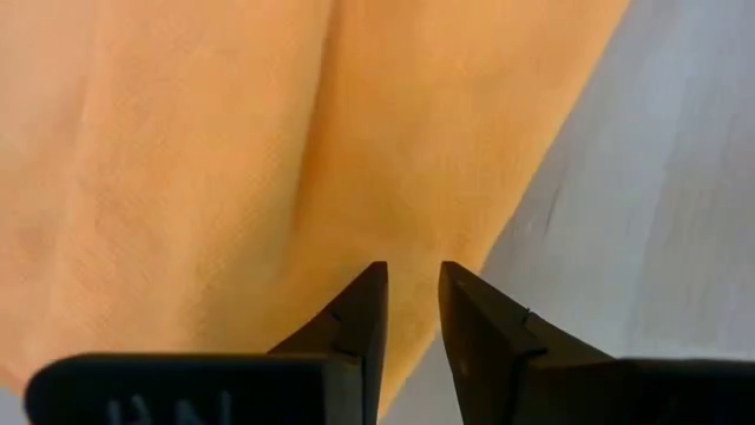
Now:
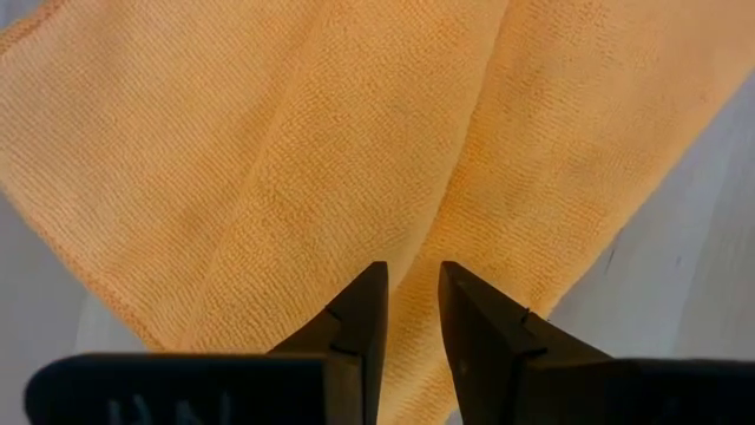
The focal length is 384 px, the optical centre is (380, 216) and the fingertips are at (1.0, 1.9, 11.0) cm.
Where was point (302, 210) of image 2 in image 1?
[139, 203]
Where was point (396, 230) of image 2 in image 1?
[259, 202]
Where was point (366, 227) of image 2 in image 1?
[218, 205]
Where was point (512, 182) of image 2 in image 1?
[402, 116]
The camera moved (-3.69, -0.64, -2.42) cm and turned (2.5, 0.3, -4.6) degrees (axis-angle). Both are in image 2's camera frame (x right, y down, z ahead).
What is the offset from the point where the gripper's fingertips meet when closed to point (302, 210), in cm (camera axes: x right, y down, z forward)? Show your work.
In image 1: (139, 203)
Lens distortion: small
Corrected for the turn = (139, 203) rotated by (-2.5, -0.3, 4.6) degrees = (138, 200)
Shift in x = 138 - 302 = -164 px
Pixels from centre = 138 - 380 = -242 px
Depth = (focal length * move right - pixels from centre * move ahead) / shift = (384 * (-3.69) - (-242) * (-2.42)) / (-164) = (-1416.96 - 585.64) / (-164) = -2002.6 / (-164) = 12.2 cm
Right of the camera = (x - centre x) * depth / focal length = (302 - 380) * 12.2 / 384 = -2.5 cm
Down from the camera = (y - centre y) * depth / focal length = (210 - 216) * 12.2 / 384 = -0.2 cm
From the fingertips = (right, down, depth) - fingertips = (-2.5, -0.2, 12.2) - (1.0, 1.9, 11.0) = (-3.5, -2.1, 1.2) cm
Between the fingers? no
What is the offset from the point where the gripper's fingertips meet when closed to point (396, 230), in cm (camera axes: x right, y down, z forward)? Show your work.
In image 1: (259, 202)
Lens distortion: small
Corrected for the turn = (259, 202) rotated by (-2.5, -0.3, 4.6) degrees = (258, 209)
Shift in x = 258 - 396 = -138 px
Pixels from centre = 258 - 380 = -122 px
Depth = (focal length * move right - pixels from centre * move ahead) / shift = (384 * (-3.69) - (-122) * (-2.42)) / (-138) = (-1416.96 - 295.24) / (-138) = -1712.2 / (-138) = 12.4 cm
Right of the camera = (x - centre x) * depth / focal length = (396 - 380) * 12.4 / 384 = 0.5 cm
Down from the camera = (y - centre y) * depth / focal length = (230 - 216) * 12.4 / 384 = 0.5 cm
From the fingertips = (right, down, depth) - fingertips = (0.5, 0.5, 12.4) - (1.0, 1.9, 11.0) = (-0.5, -1.4, 1.4) cm
Between the fingers? no
